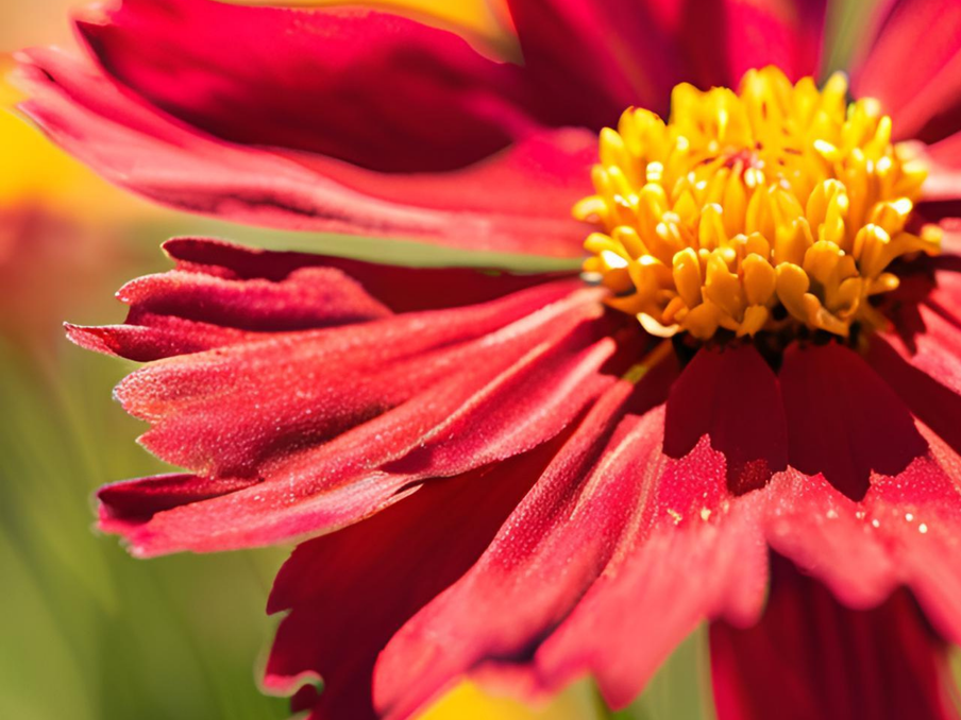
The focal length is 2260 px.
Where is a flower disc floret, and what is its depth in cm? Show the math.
Pixel: (753, 209)
Endpoints: (580, 219), (919, 193)
Span in pixels = sqrt((919 - 580)**2 + (219 - 193)**2) = 340 px
Physical span ~ 1.1 cm
Depth = focal length * physical span / span in pixels = 2260 * 1.1 / 340 = 7.3 cm
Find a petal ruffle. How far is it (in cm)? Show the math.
Pixel: (310, 178)
Endpoints: (24, 109), (583, 224)
Span in pixels = sqrt((583 - 24)**2 + (224 - 109)**2) = 571 px
Physical span ~ 1.8 cm
Depth = focal length * physical span / span in pixels = 2260 * 1.8 / 571 = 7.1 cm
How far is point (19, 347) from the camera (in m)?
0.090
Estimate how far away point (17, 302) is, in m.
0.093
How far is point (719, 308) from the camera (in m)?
0.070
